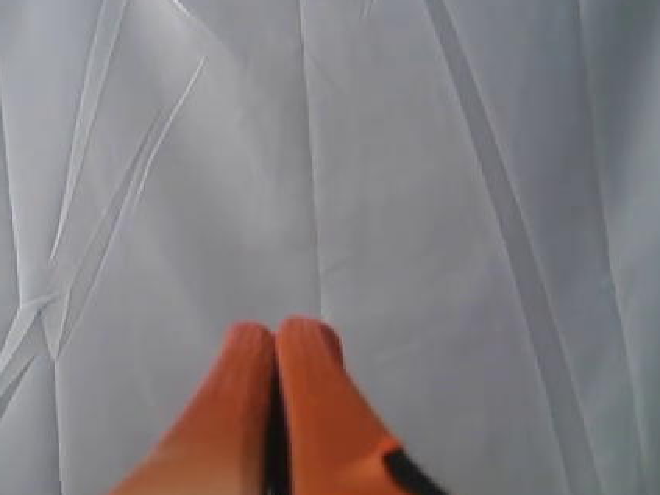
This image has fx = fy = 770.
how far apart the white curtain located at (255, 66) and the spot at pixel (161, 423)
33.6 centimeters
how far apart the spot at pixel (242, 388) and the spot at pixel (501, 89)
63.9 centimeters
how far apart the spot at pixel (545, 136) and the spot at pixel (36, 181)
46.6 centimeters
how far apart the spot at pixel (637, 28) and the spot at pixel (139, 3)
45.1 centimeters
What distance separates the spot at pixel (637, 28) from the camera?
69.5 centimeters
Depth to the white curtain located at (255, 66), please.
68.8 centimeters
